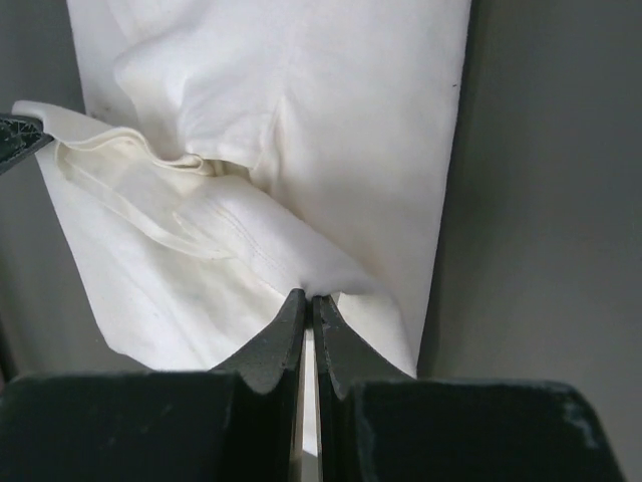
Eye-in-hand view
the cream t-shirt located at [331, 100] ↔ the spot at [378, 394] distance: 6.3 in
farther from lens, the spot at [378, 394] or the cream t-shirt located at [331, 100]: the cream t-shirt located at [331, 100]
the spot at [99, 304] depth (from camera): 12.0 in
larger camera distance the spot at [62, 283] or the spot at [168, 245]: the spot at [62, 283]
range the spot at [474, 185] to the spot at [99, 304]: 11.2 in
the spot at [524, 297] range from camera: 6.7 in
the spot at [474, 185] distance from lens: 6.5 in
